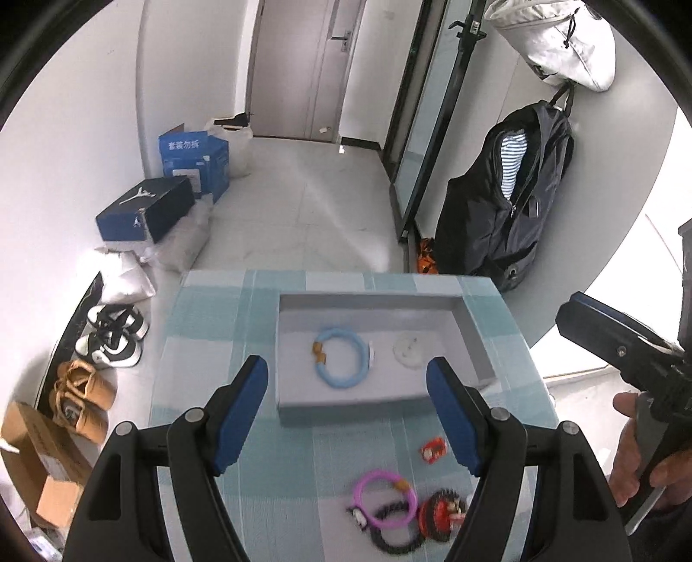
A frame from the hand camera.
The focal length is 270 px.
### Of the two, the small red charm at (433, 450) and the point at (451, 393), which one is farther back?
small red charm at (433, 450)

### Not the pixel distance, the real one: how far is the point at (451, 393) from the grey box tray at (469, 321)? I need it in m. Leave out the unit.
0.173

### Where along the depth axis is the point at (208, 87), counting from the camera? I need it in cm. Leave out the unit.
111.8

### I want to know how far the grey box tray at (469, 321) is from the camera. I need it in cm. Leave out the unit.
23.7

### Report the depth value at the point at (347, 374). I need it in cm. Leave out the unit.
24.0

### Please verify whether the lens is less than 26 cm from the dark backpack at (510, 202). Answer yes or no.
No.

